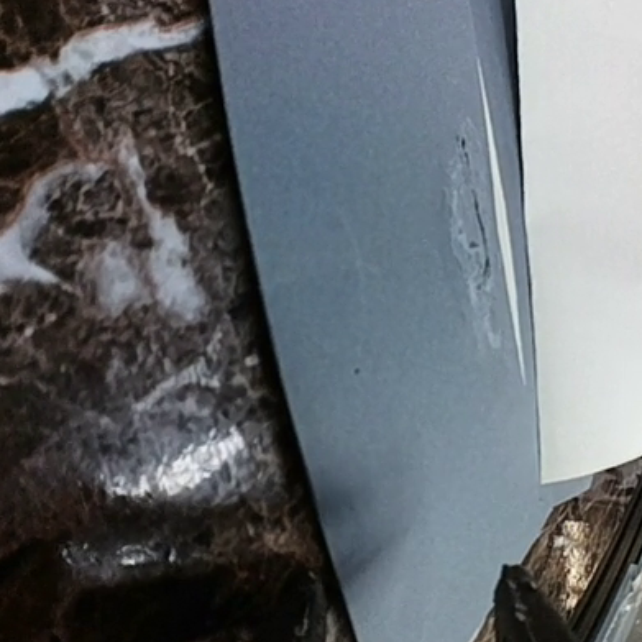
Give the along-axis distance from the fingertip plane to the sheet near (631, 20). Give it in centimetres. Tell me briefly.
That'd be 11.7 centimetres.

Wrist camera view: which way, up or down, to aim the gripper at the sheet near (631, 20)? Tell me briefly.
Go up.

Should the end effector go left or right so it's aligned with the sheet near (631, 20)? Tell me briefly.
I'd say right.

